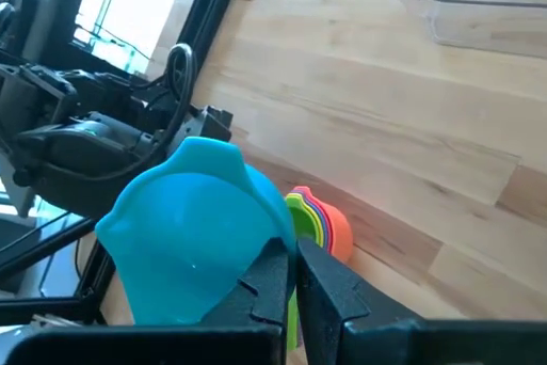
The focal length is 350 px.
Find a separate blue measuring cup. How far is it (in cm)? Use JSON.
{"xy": [180, 228], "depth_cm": 11.2}
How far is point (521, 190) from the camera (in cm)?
26.8
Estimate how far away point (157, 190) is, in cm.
10.8
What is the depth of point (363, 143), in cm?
36.3
